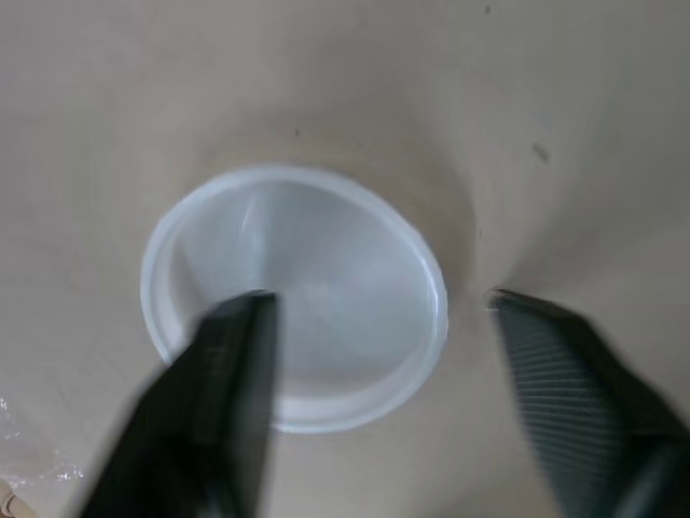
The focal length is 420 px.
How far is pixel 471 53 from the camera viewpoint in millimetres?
72

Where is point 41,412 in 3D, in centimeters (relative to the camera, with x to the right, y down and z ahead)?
(-9.1, 4.6, 12.7)

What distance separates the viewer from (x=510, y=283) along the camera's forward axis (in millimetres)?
92

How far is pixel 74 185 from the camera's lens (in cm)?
9.1

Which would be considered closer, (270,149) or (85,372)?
(270,149)

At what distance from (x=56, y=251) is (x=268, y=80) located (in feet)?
0.22

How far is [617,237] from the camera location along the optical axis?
8.5 cm

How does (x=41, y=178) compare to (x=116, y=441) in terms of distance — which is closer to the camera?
(x=116, y=441)

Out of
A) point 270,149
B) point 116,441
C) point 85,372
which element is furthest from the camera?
point 85,372

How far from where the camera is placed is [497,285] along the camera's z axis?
92 millimetres

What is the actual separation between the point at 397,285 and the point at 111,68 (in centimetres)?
7.1

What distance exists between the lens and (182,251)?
0.10 meters

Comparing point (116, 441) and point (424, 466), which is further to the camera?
point (424, 466)

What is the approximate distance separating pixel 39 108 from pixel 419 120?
75mm

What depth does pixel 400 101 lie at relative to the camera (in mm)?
78

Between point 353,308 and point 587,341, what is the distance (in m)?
0.05

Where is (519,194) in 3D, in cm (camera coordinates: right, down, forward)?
(3.4, -1.3, 8.4)

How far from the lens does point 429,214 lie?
0.09 meters

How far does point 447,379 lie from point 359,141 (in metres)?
0.06

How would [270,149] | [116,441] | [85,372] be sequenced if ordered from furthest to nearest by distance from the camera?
[85,372], [270,149], [116,441]

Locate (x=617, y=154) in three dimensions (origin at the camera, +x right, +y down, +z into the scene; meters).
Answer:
(0.050, -0.019, 0.078)

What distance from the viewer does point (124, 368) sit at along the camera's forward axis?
4.55 inches

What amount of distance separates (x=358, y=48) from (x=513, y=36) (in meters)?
0.03
